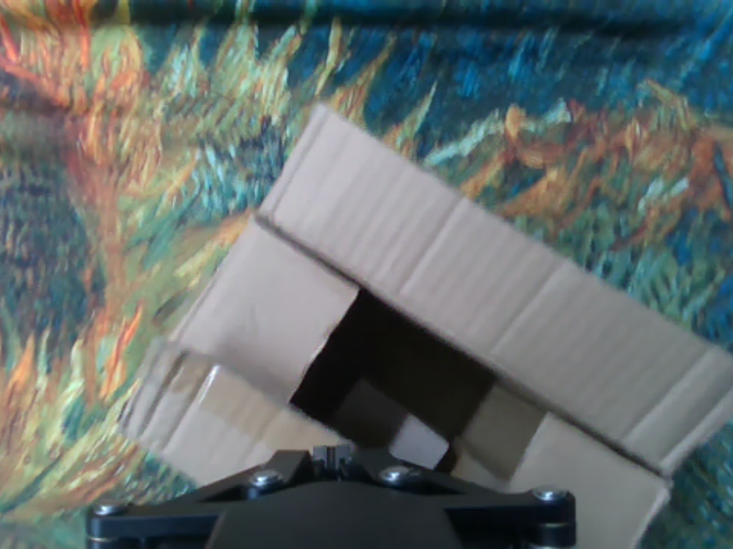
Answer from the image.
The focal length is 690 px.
distance camera the spot at pixel 625,465
[A] 19.0 in
[B] 11.2 in
B

Along the viewing direction, how far away is the spot at pixel 655,304?
[A] 17.0 in
[B] 9.1 in
A

How far are the spot at pixel 655,304 and the spot at pixel 625,465 from each other?
[A] 4.4 in
[B] 10.6 in
[C] 6.8 in
[D] 2.8 in
C

Checking: how far is the spot at pixel 587,441 from my camera right now?
[A] 11.2 in
[B] 6.4 in
[C] 3.7 in
A

Let me know the depth of the spot at pixel 8,324.
[A] 16.9 in
[B] 10.9 in
A

Say the depth of the spot at pixel 229,191.
[A] 11.8 in
[B] 17.2 in
[C] 25.2 in
[D] 8.0 in
B

The spot at pixel 523,253 and the spot at pixel 211,221: which of them is farther from the lens?
[A] the spot at pixel 211,221
[B] the spot at pixel 523,253
A

I need the actual distance from the spot at pixel 229,191 to the spot at pixel 8,324, not the on-screen one.
[A] 2.3 in
[B] 3.8 in
[C] 6.4 in
[D] 10.7 in
C

